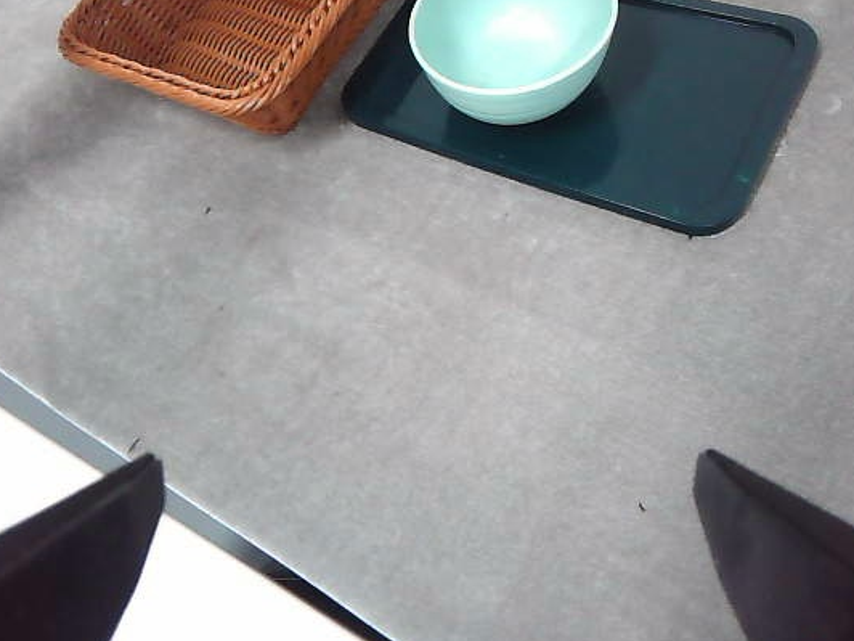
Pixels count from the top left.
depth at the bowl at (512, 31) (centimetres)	46.5
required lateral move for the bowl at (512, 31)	right
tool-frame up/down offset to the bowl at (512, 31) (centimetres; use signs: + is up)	6.5
